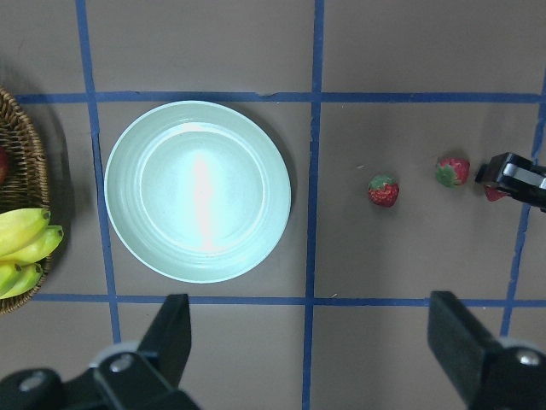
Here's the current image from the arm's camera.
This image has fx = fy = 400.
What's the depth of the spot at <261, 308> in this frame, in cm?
The range from the camera to the spot at <261, 308> is 48.4 centimetres.
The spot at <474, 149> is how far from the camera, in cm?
The distance from the camera to the spot at <474, 149> comes out to 42.8 centimetres.
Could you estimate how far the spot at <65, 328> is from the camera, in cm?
The spot at <65, 328> lies at roughly 49.7 centimetres from the camera.
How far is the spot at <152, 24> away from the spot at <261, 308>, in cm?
In the real scene, the spot at <152, 24> and the spot at <261, 308> are separated by 33.6 centimetres, point to point.
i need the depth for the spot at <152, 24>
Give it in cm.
The distance between the lens and the spot at <152, 24> is 40.2 centimetres.
